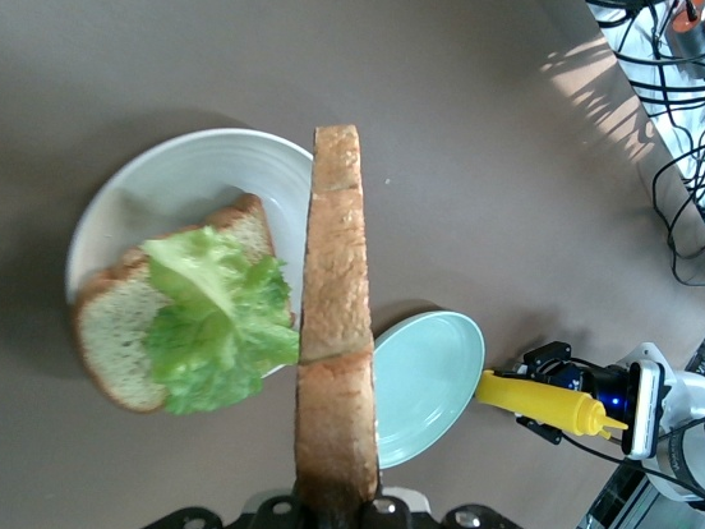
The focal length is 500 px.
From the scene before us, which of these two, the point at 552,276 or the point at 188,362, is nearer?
the point at 188,362

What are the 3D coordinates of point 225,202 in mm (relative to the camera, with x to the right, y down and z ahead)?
(-88, -43, 350)

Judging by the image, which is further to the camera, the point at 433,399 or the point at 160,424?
the point at 433,399

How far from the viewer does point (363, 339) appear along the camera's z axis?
125mm

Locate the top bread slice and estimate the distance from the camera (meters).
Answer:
(337, 354), 0.122 meters

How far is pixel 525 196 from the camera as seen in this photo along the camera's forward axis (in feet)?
1.764

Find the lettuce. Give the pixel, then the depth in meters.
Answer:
(217, 321), 0.320 meters

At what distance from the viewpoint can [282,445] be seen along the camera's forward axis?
1.594 feet

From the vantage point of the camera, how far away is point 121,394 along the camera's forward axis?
317mm

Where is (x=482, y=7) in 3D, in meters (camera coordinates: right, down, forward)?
(0.106, -0.211, 0.406)

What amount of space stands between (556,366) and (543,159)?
0.276 meters

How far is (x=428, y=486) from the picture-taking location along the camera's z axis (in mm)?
684

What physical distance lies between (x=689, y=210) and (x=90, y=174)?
0.865 metres

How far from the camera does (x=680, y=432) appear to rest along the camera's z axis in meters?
0.643

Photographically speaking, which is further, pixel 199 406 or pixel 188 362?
pixel 199 406

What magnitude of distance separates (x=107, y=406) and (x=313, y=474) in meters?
0.312

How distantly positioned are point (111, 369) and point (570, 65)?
1.606ft

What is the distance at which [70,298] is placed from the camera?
297 mm

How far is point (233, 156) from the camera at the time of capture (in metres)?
0.333
